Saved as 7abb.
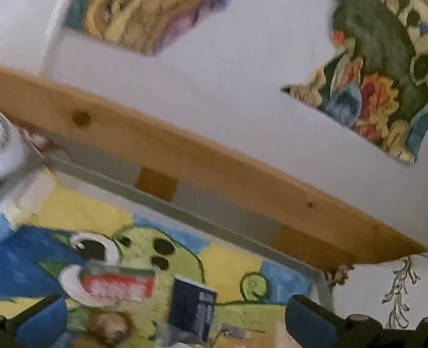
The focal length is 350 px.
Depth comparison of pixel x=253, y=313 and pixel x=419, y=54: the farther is pixel x=419, y=54.
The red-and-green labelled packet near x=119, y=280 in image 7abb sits 0.272 m from the camera.
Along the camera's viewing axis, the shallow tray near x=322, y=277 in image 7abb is 0.382 m out.
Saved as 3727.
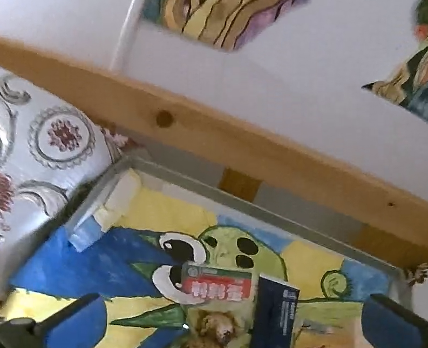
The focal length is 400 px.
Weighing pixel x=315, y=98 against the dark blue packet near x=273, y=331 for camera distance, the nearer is the dark blue packet near x=273, y=331.
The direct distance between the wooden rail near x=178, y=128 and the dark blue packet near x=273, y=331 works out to 0.246 m.
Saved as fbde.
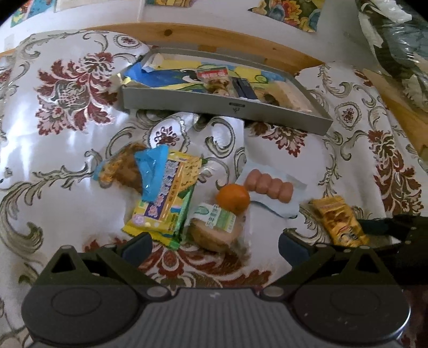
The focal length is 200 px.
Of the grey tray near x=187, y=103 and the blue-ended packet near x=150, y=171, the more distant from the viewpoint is the grey tray.
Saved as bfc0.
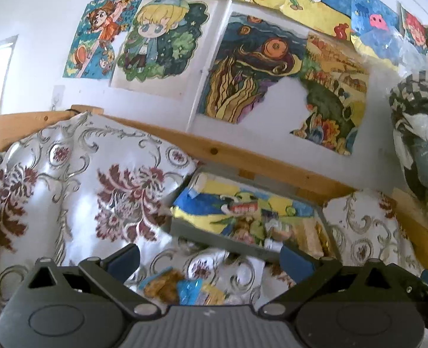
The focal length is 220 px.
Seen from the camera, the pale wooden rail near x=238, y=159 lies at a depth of 0.618 m.
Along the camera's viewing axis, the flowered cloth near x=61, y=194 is 0.308 m out.
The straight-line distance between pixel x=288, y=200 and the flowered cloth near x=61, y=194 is 0.558 m.
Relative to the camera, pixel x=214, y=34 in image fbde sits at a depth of 0.404 m.
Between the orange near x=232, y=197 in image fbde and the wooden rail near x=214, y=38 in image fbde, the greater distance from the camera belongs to the wooden rail.
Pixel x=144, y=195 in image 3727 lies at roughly 0.443 m from the camera.
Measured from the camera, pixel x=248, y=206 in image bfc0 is 0.499 m away.
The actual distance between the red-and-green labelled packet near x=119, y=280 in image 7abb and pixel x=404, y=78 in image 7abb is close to 0.461 m.
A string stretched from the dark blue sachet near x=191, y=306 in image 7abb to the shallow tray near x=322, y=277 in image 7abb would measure 0.172 m.
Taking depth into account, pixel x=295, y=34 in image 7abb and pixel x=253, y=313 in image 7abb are 0.343 m apart.
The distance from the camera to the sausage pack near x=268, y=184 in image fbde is 0.249 m.
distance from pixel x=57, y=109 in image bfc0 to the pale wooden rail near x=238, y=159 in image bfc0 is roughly 0.715 m
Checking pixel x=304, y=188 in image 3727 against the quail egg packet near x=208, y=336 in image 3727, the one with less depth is the quail egg packet near x=208, y=336 in image 3727.
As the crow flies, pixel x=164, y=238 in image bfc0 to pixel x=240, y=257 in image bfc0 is 0.148 m.
